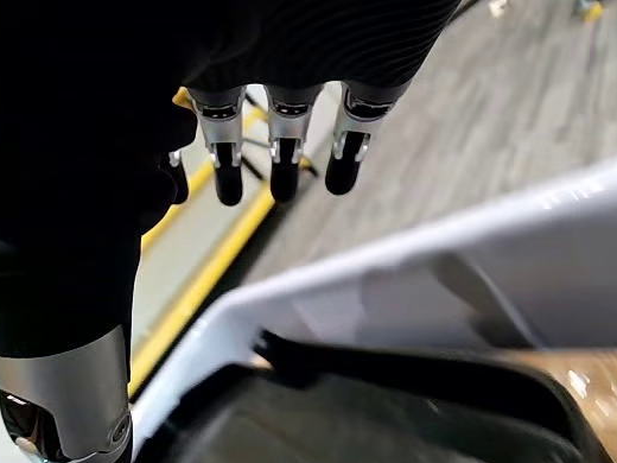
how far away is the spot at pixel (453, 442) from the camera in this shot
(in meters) 0.190 meters.
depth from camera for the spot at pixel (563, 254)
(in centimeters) 20.3 centimeters.
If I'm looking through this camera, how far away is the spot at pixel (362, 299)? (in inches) 12.5 inches.
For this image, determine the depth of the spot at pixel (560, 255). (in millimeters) 203 millimeters.
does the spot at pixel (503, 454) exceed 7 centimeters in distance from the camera Yep.
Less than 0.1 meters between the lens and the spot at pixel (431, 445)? Nope.
